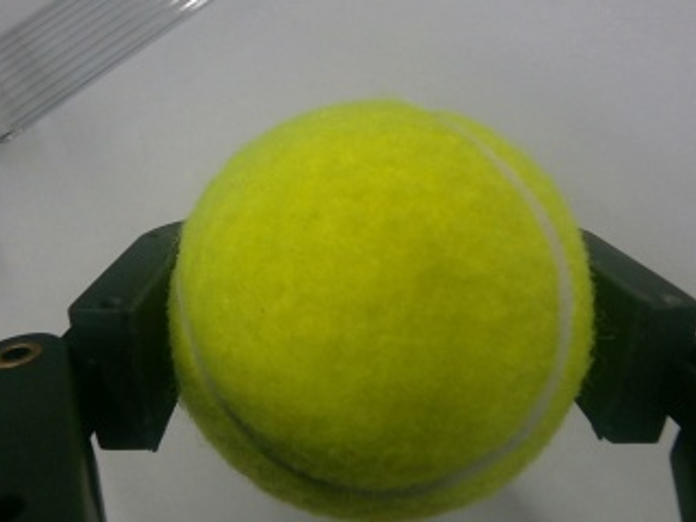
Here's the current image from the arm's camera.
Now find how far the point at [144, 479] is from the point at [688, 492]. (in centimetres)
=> 16.7 centimetres
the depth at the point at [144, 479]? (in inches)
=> 6.7 inches
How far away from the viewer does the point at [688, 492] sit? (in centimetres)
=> 6.8 centimetres
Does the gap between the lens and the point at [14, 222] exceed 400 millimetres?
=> No
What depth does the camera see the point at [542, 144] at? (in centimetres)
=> 20.2 centimetres
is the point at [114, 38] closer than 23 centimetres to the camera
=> No
